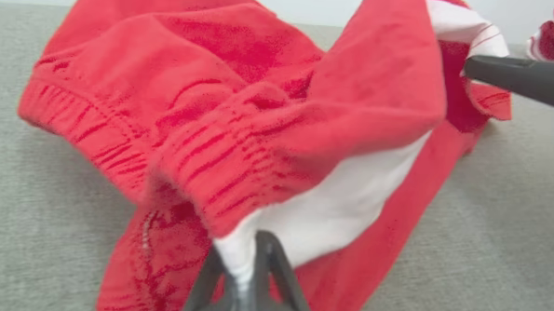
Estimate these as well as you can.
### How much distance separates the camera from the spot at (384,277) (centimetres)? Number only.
17.3

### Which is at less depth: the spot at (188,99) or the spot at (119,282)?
spot at (119,282)

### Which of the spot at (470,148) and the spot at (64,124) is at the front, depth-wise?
spot at (64,124)

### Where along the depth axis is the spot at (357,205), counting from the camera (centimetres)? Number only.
12.9

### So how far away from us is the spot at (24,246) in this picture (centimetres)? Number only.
14.3

